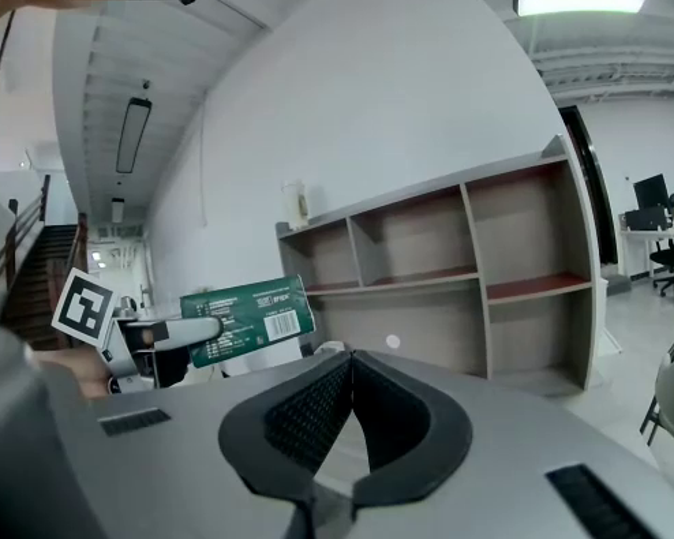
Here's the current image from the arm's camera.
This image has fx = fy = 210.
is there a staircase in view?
Yes, on the left.

Can you tell how far the spot at [242, 318] is from the camera? Roughly is fine. Answer in a sentence.
Measured from the camera, the spot at [242, 318] is 0.25 m away.

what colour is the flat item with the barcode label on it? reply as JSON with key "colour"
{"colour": "green"}

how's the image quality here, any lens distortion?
The scene is fairly well lit but a bit soft, with strong wide-angle distortion bending the walls and ceiling.

Estimate depth: the spot at pixel [416, 388]. Roughly is fine. Answer in a sentence.
The range from the camera to the spot at pixel [416, 388] is 0.07 m.

Depth to the spot at pixel [261, 318], please. Roughly is fine. Answer in a sentence.
Relative to the camera, the spot at pixel [261, 318] sits at a depth of 0.26 m.

Need depth of the spot at pixel [171, 232] from the camera. Roughly is fine. Answer in a sentence.
The spot at pixel [171, 232] appears at a camera distance of 2.10 m.

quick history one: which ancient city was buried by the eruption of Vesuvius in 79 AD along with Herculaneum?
Pompeii was buried along with Herculaneum in that eruption.

